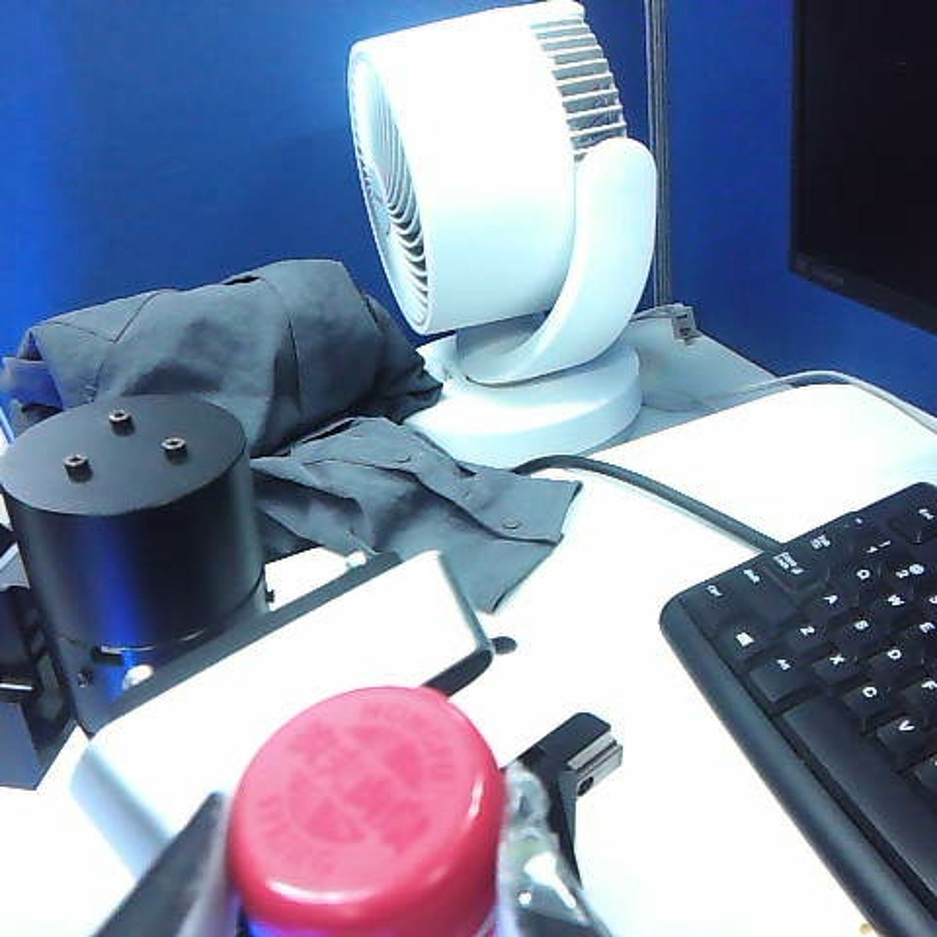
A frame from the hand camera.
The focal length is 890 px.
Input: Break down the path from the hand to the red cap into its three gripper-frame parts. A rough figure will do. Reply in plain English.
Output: To bring the fingertips to the red cap, the gripper must move 1 millimetre to the right, 5 millimetres up and 3 millimetres back.
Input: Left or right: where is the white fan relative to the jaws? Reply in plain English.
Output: With the gripper as reference, the white fan sits to the right.
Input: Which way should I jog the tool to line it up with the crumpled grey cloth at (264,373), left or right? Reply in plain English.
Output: With the gripper as reference, the crumpled grey cloth sits to the left.
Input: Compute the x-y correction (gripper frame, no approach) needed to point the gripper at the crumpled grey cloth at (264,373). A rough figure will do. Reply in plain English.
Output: To center the crumpled grey cloth at (264,373) on the tool axis, the gripper moves 107 millimetres left and 142 millimetres down.
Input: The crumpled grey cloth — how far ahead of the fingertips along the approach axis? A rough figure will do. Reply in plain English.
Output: The along-axis distance from the fingertips to the crumpled grey cloth works out to 404 millimetres.
